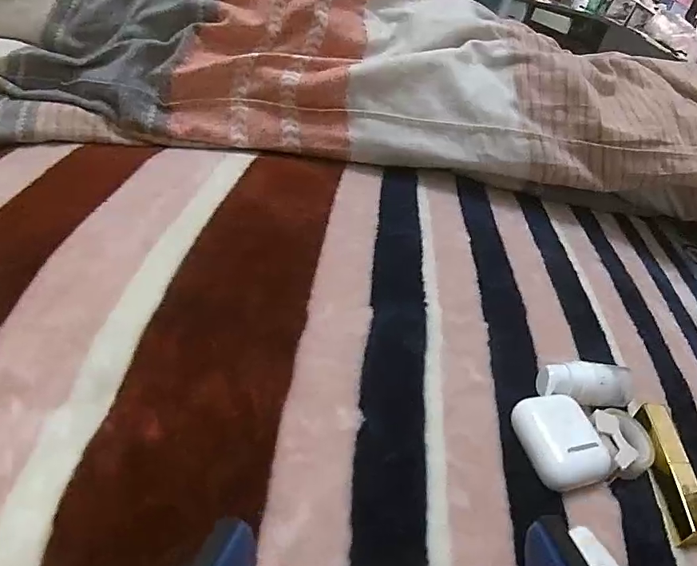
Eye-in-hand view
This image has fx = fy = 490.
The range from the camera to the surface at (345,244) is 12.5 inches.
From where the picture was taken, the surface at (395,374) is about 9.2 inches away.
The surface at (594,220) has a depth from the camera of 19.5 inches.
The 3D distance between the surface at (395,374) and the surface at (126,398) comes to 4.9 inches.
